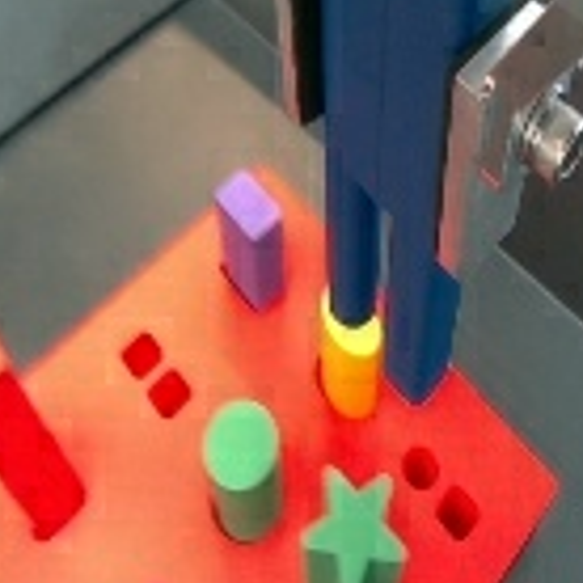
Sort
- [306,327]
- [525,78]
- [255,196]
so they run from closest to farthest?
[525,78]
[255,196]
[306,327]

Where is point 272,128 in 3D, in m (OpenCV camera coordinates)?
(-0.013, -0.093, 0.507)

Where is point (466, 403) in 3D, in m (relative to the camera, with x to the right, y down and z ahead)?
(0.095, 0.045, 0.349)

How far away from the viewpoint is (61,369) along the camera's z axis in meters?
0.368

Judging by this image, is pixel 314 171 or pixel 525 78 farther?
pixel 314 171

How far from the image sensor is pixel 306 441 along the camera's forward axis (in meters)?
0.344

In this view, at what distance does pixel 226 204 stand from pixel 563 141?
256 millimetres

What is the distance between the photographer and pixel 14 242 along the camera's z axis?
46.9cm

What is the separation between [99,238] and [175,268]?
99 millimetres

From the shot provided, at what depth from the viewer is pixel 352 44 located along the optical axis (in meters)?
0.134

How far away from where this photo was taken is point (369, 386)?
329 millimetres

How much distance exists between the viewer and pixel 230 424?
29.5 centimetres

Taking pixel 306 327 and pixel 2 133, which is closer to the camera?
pixel 306 327

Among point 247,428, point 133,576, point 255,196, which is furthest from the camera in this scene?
point 255,196

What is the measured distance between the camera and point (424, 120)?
12.5 centimetres

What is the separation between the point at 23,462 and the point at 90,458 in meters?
0.059

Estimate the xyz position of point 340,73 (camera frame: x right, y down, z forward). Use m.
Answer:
(0.011, -0.036, 0.143)

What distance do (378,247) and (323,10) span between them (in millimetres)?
60

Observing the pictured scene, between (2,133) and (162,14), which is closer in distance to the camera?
(2,133)

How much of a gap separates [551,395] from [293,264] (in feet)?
0.570

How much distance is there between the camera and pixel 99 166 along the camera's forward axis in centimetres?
49.6

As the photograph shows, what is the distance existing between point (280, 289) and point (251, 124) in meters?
0.162

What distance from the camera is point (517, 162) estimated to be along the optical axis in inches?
4.48
